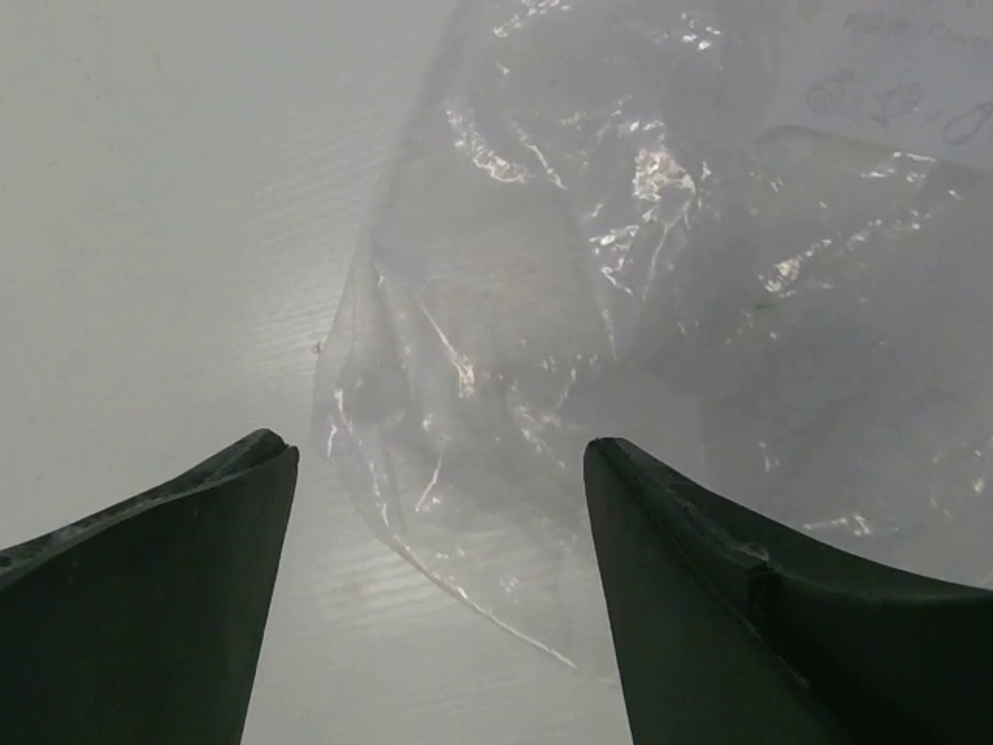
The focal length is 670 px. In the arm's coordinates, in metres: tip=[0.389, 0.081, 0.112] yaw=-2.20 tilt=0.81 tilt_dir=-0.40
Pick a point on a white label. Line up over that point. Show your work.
White label: pixel (962, 81)
Where the gripper would land: (501, 395)
Error right in the image: about 0.142 m
Error up in the image: about 0.104 m
Image right, in the arm's axes = (cos(yaw), sin(yaw)) = (cos(-2.20), sin(-2.20)) = (-0.589, -0.808)
Image up, in the arm's axes = (-sin(yaw), cos(yaw)) = (0.808, -0.589)
Move = error right * image right + error up * image up = 0.142 * (-0.589, -0.808) + 0.104 * (0.808, -0.589) = (0.000, -0.176) m
Goal = tip + move = (0.389, 0.081) + (0.000, -0.176) = (0.389, -0.095) m
Length of the move = sqrt(0.000^2 + (-0.176)^2) = 0.176 m
Lined up to begin with (within 0.02 m)? 0.176 >= 0.02, so no
